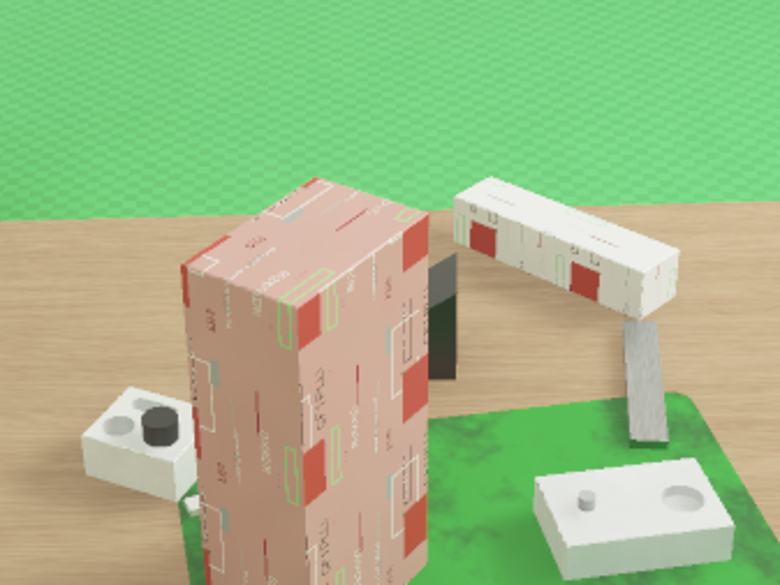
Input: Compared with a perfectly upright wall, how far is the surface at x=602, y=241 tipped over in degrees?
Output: 89 deg
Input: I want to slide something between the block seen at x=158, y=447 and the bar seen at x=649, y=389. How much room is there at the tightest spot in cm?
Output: 25.1 centimeters
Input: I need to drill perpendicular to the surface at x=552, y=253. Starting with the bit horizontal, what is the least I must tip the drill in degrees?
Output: 0 deg
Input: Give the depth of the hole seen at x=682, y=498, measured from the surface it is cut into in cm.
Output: 0.7 centimeters
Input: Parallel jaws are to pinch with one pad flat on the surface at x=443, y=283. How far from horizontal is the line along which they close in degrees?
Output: 56 deg
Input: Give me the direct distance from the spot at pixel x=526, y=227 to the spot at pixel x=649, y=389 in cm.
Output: 17.4 centimeters
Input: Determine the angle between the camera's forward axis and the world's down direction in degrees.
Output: 58 deg
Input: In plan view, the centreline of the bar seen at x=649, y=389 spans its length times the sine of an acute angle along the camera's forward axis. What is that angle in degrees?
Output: 86 deg
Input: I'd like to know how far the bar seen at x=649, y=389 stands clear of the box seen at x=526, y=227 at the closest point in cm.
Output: 1.2 centimeters
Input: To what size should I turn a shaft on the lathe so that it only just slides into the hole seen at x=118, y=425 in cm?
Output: 2.1 centimeters
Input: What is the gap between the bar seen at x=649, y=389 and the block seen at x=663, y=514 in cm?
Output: 4.1 centimeters
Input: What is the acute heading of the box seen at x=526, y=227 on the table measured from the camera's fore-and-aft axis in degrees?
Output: 48 deg
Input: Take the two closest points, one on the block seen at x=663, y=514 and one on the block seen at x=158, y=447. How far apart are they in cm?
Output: 19.7 centimeters
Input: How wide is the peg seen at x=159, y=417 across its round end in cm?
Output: 2.3 centimeters
